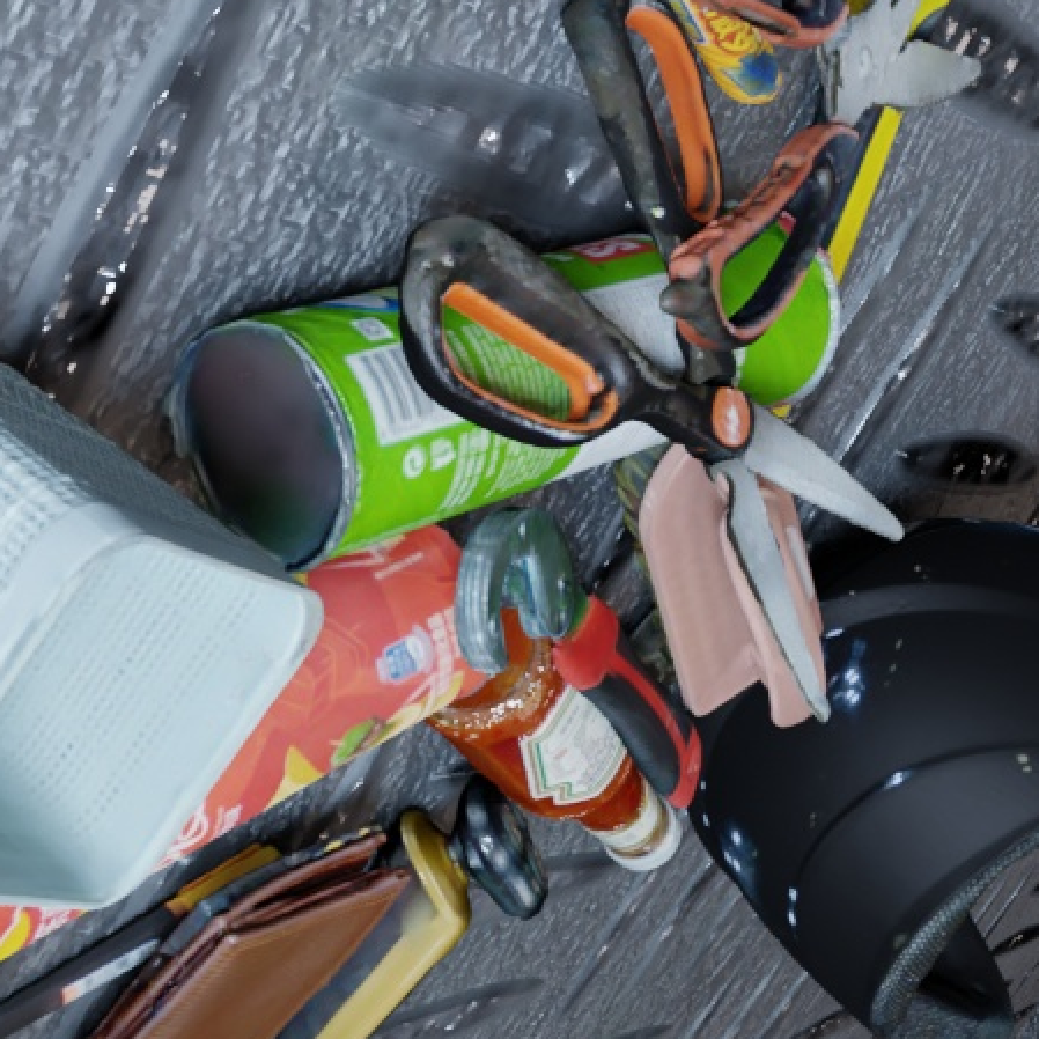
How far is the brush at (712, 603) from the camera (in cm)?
77.8
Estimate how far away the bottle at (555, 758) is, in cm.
83.0
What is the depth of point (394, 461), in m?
0.60
